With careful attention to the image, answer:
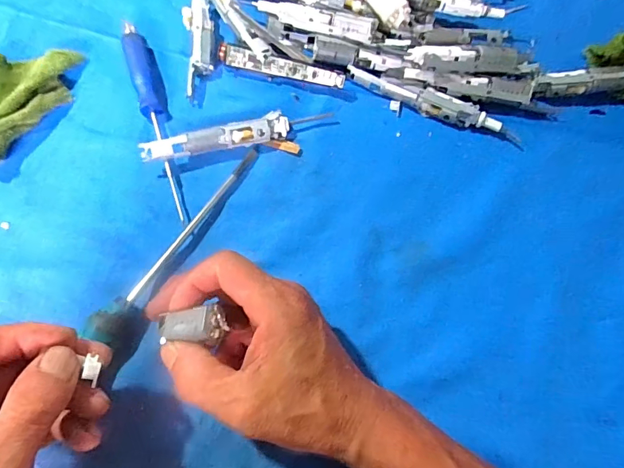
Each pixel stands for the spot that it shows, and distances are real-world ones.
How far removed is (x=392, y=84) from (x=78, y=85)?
0.262m

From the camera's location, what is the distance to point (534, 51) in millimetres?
401

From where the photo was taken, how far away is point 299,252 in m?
0.332

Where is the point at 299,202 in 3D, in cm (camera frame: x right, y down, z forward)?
(-1.0, -2.4, 34.4)

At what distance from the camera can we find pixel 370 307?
32.1cm

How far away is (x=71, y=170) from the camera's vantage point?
350 mm

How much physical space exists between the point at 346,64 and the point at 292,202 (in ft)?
0.419

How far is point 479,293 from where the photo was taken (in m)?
0.330

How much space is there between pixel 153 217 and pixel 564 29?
39.9cm

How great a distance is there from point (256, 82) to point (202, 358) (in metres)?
0.245

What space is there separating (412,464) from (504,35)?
1.136 feet

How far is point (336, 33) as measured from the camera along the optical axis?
0.369 meters

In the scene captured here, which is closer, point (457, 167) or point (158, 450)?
point (158, 450)

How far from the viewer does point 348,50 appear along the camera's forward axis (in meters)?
0.371

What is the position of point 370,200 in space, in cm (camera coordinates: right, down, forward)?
(4.5, -2.6, 34.3)

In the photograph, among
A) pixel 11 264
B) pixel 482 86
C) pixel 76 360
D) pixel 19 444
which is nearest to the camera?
pixel 19 444

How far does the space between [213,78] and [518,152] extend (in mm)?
263

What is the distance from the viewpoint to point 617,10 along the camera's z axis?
16.56 inches

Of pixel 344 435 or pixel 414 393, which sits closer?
pixel 344 435

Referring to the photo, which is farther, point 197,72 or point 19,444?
point 197,72

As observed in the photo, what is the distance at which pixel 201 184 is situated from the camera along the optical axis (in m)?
0.353

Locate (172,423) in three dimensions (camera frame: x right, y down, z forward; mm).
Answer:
(-91, 123, 290)

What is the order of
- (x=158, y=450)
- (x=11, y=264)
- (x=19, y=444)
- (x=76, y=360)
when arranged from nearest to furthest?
(x=19, y=444) → (x=76, y=360) → (x=158, y=450) → (x=11, y=264)
